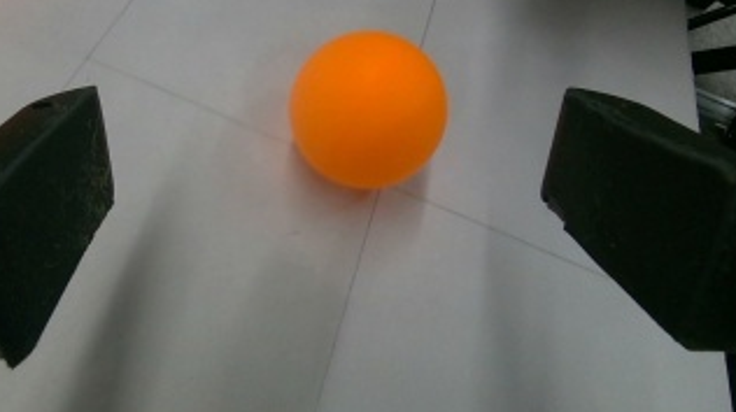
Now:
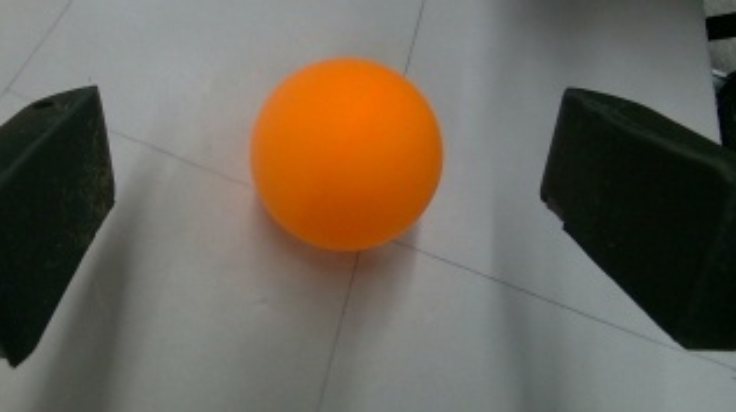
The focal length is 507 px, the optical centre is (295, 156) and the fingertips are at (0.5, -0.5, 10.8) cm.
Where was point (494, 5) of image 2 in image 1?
[498, 8]
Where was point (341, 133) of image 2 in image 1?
[365, 86]
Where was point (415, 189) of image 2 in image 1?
[423, 140]
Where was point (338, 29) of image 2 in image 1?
[361, 21]
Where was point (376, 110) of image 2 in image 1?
[394, 69]
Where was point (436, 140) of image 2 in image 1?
[442, 102]
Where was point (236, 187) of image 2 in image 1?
[274, 142]
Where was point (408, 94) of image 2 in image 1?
[421, 61]
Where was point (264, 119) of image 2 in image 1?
[302, 77]
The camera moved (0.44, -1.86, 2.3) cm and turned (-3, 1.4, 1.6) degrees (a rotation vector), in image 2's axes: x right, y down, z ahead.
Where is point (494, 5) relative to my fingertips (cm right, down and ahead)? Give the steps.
Match in image 1: (498, 8)
Lens distortion: small
Corrected for the turn = (498, 8) rotated by (3, -1.4, -1.6) degrees = (482, -25)
Disparity in y = -25 − 5 = -30 px
Pixels from centre = -25 − 156 = -181 px
Depth = (focal length × move down − pixels from centre × move ahead) / disparity = (507 × (-1.86) − (-181) × 2.3) / (-30) = (-943.02 − (-416.3)) / (-30) = -526.72 / (-30) = 17.6 cm
Right of the camera = (x − centre x) × depth / focal length = (494 − 295) × 17.6 / 507 = 6.9 cm
Down from the camera = (y − centre y) × depth / focal length = (5 − 156) × 17.6 / 507 = -5.2 cm
From the fingertips = (right, down, depth) − fingertips = (6.9, -5.2, 17.6) − (0.5, -0.5, 10.8) = (6.4, -4.7, 6.8) cm
Is that point where the fingertips would close? no
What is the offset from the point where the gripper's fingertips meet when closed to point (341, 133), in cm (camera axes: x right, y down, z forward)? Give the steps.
Match in image 1: (365, 86)
Lens distortion: small
Corrected for the turn = (365, 86) rotated by (3, -1.4, -1.6) degrees = (351, 57)
Disparity in y = 57 − 133 = -76 px
Pixels from centre = 57 − 156 = -99 px
Depth = (focal length × move down − pixels from centre × move ahead) / disparity = (507 × (-1.86) − (-99) × 2.3) / (-76) = (-943.02 − (-227.7)) / (-76) = -715.32 / (-76) = 9.4 cm
Right of the camera = (x − centre x) × depth / focal length = (341 − 295) × 9.4 / 507 = 0.9 cm
Down from the camera = (y − centre y) × depth / focal length = (133 − 156) × 9.4 / 507 = -0.4 cm
From the fingertips = (right, down, depth) − fingertips = (0.9, -0.4, 9.4) − (0.5, -0.5, 10.8) = (0.4, 0.1, -1.4) cm
Is that point where the fingertips would close? yes
